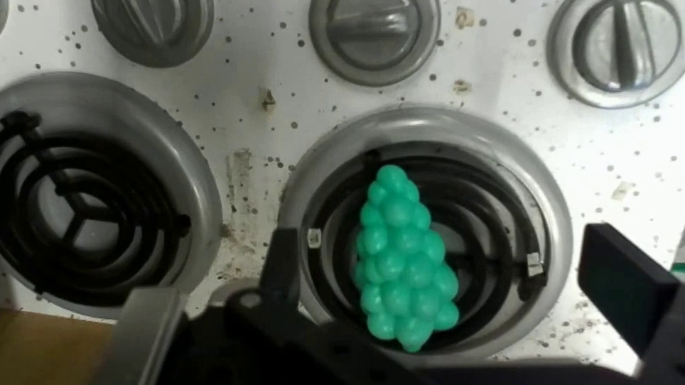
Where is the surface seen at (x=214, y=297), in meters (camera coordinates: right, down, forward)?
(-0.068, 0.055, 0.278)

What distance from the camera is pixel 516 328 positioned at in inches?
9.50

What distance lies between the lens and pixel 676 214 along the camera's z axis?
0.224 meters

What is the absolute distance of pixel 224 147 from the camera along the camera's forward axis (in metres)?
0.248

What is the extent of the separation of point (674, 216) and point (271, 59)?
7.41 inches

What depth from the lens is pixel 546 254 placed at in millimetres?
229

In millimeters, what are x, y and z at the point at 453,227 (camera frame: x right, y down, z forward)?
(48, 15, 223)

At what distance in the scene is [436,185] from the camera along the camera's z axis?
218 mm

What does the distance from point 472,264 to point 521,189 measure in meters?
0.039

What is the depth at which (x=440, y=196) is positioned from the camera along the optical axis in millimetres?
218

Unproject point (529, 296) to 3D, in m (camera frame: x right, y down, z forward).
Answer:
(0.083, 0.046, 0.231)

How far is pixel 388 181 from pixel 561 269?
0.092 m

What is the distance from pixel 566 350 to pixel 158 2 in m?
0.250

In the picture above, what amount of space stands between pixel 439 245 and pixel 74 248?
191mm

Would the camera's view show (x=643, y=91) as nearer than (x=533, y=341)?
Yes

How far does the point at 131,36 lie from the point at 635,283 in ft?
0.687

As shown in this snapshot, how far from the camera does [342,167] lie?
0.226m

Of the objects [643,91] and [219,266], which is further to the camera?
[219,266]

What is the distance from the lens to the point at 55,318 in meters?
0.306

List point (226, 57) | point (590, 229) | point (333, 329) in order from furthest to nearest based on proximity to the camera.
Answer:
point (226, 57), point (590, 229), point (333, 329)

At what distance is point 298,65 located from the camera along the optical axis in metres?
0.225

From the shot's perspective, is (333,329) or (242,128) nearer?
(333,329)

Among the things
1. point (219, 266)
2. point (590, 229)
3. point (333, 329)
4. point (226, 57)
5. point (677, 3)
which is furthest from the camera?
point (219, 266)
